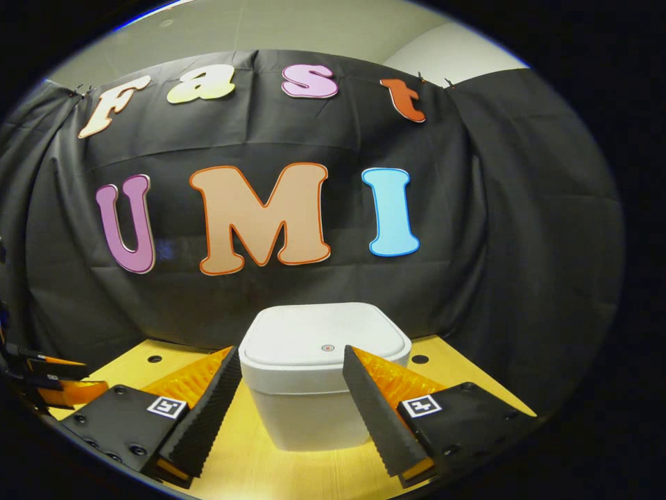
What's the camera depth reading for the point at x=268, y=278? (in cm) 55.7 centimeters.
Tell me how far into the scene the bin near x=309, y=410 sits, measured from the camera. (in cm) 19.3 centimeters.
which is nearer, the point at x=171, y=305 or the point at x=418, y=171 The point at x=171, y=305.
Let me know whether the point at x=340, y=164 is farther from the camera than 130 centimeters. No.
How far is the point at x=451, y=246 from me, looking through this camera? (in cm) 65.4 centimeters.
